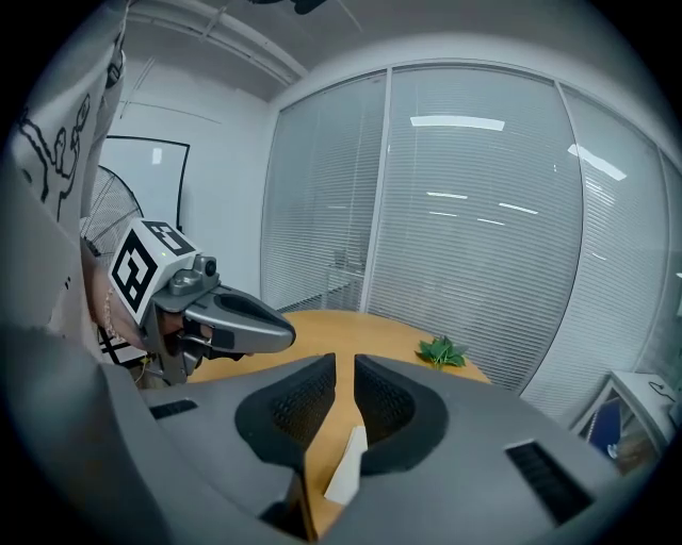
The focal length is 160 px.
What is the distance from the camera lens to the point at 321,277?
3.664 ft

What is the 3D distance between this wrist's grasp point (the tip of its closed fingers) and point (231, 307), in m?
0.136

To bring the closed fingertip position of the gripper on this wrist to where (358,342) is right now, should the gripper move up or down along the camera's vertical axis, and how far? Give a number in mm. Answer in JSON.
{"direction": "down", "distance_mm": 233}

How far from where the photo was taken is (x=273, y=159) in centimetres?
127.4

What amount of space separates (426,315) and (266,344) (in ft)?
2.812

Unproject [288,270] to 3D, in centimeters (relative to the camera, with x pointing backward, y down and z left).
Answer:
(-128.2, -1.8, 45.1)

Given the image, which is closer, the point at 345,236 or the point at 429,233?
the point at 429,233

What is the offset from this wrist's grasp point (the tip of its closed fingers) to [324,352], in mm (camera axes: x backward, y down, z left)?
(-436, 235, 60)

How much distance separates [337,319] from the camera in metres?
0.797

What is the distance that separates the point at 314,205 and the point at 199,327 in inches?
43.96

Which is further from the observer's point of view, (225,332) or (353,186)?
(353,186)

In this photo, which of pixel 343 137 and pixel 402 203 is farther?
pixel 343 137

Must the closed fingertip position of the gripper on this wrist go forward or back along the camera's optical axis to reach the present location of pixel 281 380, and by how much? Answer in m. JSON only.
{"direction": "back", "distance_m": 0.045}

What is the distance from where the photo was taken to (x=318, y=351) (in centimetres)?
54.4

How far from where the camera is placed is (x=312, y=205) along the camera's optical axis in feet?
3.603

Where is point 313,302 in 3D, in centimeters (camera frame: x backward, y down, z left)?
(-117.6, 22.2, 21.9)

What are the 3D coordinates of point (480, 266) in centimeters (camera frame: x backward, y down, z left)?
(-64.9, -3.2, -66.9)

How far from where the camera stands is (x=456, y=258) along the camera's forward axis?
2.312ft

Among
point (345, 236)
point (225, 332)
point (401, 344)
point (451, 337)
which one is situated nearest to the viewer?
point (225, 332)

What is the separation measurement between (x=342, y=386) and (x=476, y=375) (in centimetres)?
51.6

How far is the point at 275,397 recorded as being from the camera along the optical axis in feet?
0.167

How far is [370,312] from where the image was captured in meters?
0.964

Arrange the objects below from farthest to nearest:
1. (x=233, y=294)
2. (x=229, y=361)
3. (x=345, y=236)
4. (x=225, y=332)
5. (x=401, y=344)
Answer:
(x=345, y=236) > (x=401, y=344) > (x=229, y=361) > (x=233, y=294) > (x=225, y=332)

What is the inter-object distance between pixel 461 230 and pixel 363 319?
26.80 inches

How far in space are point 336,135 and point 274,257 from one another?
3.589 ft

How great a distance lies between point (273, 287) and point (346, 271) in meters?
0.788

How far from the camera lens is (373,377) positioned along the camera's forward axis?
0.272 feet
